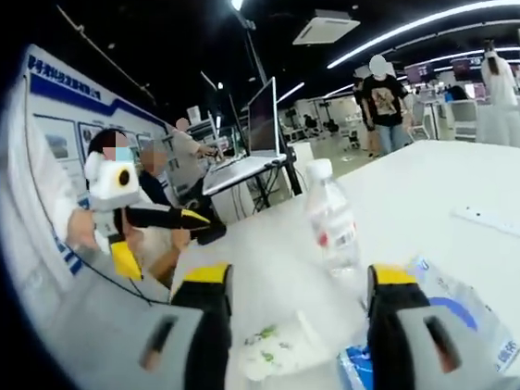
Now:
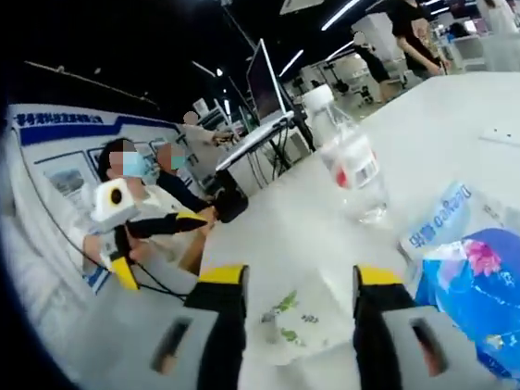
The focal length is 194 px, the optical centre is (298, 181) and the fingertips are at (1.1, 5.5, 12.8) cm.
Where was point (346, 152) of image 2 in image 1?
[332, 223]
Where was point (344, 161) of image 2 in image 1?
[329, 229]
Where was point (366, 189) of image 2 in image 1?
[342, 251]
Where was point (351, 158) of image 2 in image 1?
[335, 228]
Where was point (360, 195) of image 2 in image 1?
[336, 255]
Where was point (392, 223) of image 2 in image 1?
[359, 282]
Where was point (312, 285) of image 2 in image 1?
[288, 321]
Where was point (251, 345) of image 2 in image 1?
[234, 360]
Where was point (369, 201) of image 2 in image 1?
[343, 261]
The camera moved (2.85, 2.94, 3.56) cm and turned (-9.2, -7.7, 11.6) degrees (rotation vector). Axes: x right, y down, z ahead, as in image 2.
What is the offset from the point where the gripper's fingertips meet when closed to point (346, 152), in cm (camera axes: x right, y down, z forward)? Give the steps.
Match in image 1: (332, 223)
Lens distortion: small
Corrected for the turn = (332, 223) rotated by (9.2, 7.7, -11.6) degrees = (363, 182)
Shift in y = 182 − 152 = 30 px
Pixels from centre = 182 − 181 = 1 px
Depth = (focal length × move down − pixels from centre × move ahead) / shift = (194 × 2.94 − 1 × 3.56) / 30 = (570.36 − 3.56) / 30 = 566.8 / 30 = 18.9 cm
Right of the camera ≈ 4.8 cm
Down from the camera ≈ -3.0 cm
From the fingertips = (right, down, depth) − fingertips = (4.8, -3.0, 18.9) − (1.1, 5.5, 12.8) = (3.7, -8.5, 6.1) cm
Is that point where the fingertips would close? no
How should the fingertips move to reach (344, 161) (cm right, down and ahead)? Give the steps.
Match in image 1: (329, 229)
Lens distortion: small
Corrected for the turn = (329, 229) rotated by (9.2, 7.7, -11.6) degrees = (361, 188)
Shift in y = 188 − 161 = 27 px
Pixels from centre = 188 − 181 = 7 px
Depth = (focal length × move down − pixels from centre × move ahead) / shift = (194 × 2.94 − 7 × 3.56) / 27 = (570.36 − 24.92) / 27 = 545.44 / 27 = 20.2 cm
Right of the camera ≈ 4.9 cm
Down from the camera ≈ -2.2 cm
From the fingertips = (right, down, depth) − fingertips = (4.9, -2.2, 20.2) − (1.1, 5.5, 12.8) = (3.8, -7.7, 7.4) cm
Is that point where the fingertips would close? no
